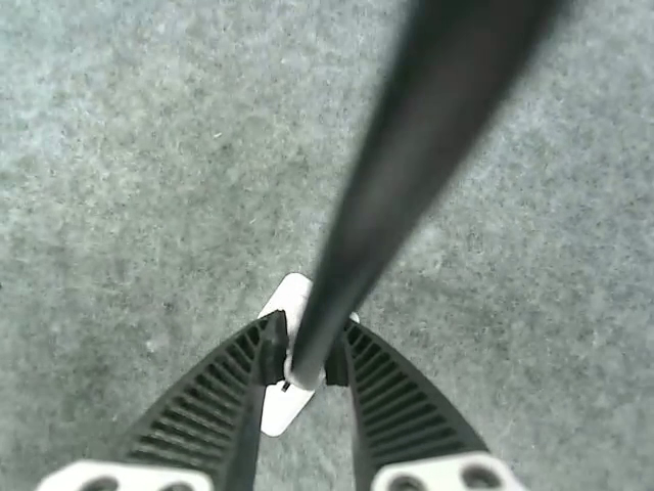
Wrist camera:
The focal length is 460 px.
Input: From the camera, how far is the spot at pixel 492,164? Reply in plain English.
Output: The range from the camera to the spot at pixel 492,164 is 15.9 cm.
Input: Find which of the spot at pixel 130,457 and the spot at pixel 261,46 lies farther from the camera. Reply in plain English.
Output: For the spot at pixel 130,457 versus the spot at pixel 261,46, the deeper object is the spot at pixel 261,46.
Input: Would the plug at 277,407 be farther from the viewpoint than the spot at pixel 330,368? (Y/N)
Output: Y
